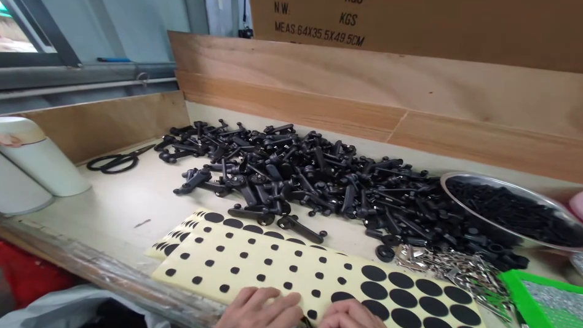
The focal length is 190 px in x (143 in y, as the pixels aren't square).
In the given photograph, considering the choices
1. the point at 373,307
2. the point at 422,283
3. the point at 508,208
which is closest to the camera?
the point at 373,307

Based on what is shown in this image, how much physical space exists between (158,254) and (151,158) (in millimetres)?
378

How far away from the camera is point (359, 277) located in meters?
0.276

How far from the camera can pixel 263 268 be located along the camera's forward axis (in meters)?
0.272

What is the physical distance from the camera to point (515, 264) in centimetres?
34.2

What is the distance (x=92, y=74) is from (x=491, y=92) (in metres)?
0.948

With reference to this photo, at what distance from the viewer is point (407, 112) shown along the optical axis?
1.725 feet

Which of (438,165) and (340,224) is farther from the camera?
(438,165)

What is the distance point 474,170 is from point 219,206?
27.52 inches

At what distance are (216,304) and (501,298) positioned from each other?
17.63 inches

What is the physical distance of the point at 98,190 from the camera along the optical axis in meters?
0.393

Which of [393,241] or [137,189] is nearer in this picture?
[393,241]

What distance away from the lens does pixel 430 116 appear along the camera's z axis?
1.681ft

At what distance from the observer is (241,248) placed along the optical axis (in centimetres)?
29.7

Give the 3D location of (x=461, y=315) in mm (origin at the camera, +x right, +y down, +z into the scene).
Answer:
(244, 289, 245)

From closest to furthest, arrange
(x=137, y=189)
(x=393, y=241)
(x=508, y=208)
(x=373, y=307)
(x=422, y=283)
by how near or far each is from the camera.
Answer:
(x=373, y=307) → (x=422, y=283) → (x=393, y=241) → (x=137, y=189) → (x=508, y=208)

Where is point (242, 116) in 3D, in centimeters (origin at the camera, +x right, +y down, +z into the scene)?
(-16.8, -20.5, 68.3)

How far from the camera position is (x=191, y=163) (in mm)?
548

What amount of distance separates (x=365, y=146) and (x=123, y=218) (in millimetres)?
626

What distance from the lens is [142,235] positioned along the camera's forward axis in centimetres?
30.8

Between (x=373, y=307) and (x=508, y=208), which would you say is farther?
(x=508, y=208)

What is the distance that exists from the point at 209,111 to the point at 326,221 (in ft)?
2.061

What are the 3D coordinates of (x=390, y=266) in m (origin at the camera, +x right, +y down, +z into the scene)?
(0.171, 0.238, 0.309)
